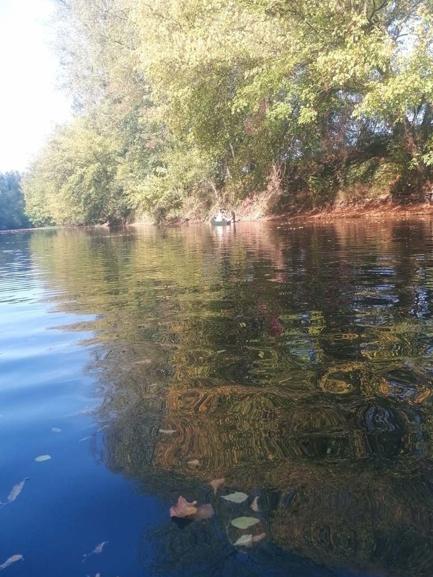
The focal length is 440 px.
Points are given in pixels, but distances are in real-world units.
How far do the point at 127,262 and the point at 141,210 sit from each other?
3144 centimetres

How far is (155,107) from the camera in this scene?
34.7 m

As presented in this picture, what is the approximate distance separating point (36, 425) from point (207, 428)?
1.25 metres

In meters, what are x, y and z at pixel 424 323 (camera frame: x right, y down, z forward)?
(2.19, 0.36, 4.64)

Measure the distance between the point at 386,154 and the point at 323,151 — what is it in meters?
4.36

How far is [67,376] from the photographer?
4090 millimetres

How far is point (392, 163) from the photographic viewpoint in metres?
25.3

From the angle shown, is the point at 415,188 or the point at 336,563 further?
the point at 415,188

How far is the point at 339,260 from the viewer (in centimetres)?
931

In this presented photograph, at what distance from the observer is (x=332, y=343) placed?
4.28m

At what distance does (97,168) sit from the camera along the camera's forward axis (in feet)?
158

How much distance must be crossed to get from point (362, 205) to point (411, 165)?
5.15 meters

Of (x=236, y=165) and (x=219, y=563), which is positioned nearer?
(x=219, y=563)

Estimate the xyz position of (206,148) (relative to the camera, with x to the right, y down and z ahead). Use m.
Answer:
(-0.55, -7.55, 23.63)

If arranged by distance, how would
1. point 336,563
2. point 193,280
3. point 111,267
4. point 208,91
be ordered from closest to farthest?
point 336,563 → point 193,280 → point 111,267 → point 208,91

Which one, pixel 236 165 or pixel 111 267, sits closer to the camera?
pixel 111 267

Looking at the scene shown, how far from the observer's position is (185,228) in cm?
3264

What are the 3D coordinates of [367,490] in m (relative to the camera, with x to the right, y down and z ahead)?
(0.74, 0.99, 2.19)

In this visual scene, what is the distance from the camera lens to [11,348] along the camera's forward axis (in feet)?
16.9

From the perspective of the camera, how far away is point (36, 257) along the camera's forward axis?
1737cm

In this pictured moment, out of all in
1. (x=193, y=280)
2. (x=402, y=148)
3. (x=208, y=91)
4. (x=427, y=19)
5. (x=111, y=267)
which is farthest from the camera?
(x=402, y=148)

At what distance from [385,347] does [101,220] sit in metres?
54.6

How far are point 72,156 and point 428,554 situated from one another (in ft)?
170
